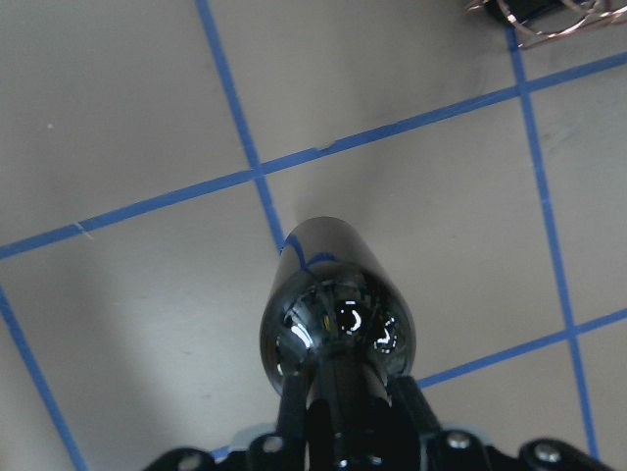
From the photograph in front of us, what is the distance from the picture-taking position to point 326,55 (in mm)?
372

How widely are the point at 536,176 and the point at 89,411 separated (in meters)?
0.456

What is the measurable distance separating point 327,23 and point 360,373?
1.003 feet

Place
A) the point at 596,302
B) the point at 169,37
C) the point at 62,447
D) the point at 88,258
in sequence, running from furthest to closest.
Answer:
the point at 596,302
the point at 62,447
the point at 88,258
the point at 169,37

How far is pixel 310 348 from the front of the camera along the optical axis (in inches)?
7.02

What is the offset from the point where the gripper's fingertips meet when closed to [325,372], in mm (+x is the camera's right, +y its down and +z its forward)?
(-9, -12, -4)

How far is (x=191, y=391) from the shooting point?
0.412 meters

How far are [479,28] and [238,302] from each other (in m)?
0.313

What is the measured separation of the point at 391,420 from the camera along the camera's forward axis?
12.9 cm

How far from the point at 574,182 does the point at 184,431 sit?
16.81 inches

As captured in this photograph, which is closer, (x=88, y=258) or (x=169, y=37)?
(x=169, y=37)

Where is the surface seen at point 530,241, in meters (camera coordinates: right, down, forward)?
(0.197, 0.009, 0.422)

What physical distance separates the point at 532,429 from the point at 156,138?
1.492 feet

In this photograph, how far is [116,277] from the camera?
0.387 meters

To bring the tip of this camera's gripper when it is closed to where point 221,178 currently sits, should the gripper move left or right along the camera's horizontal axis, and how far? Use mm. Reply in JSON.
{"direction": "left", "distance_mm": 93}

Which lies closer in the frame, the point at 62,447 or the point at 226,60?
the point at 226,60

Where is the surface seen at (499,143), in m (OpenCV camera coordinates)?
(0.159, -0.079, 0.401)

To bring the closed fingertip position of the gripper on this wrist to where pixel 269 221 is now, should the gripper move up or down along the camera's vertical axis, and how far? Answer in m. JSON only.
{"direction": "up", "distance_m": 0.070}

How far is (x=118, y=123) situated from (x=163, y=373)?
0.721 ft

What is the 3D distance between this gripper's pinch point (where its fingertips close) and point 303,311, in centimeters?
4.3

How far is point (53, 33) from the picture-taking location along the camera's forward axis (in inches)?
13.68

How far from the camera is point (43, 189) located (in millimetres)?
368

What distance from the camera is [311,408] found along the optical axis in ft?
0.439

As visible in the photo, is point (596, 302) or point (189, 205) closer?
point (189, 205)

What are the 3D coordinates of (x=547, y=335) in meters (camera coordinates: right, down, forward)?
(0.222, 0.100, 0.441)

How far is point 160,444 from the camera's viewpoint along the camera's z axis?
0.419m

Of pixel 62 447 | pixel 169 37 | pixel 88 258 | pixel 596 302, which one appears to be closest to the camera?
pixel 169 37
